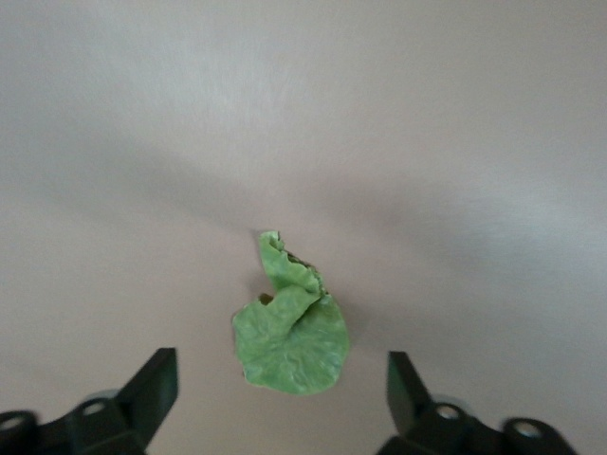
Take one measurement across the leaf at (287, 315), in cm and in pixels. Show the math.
Actual size ≈ 8.7 cm
Edge pixels: (249, 303), (348, 335)
Size in pixels = √((348 − 249)² + (335 − 303)²) = 104 px
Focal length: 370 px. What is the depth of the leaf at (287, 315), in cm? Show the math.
Depth = focal length × actual size ÷ size in pixels = 370 × 8.7 ÷ 104 = 31.0 cm
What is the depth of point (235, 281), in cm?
31.5
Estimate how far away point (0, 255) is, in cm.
32.1
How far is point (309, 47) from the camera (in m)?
0.269
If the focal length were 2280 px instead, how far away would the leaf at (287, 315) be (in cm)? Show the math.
Depth = focal length × actual size ÷ size in pixels = 2280 × 8.7 ÷ 104 = 190.7 cm
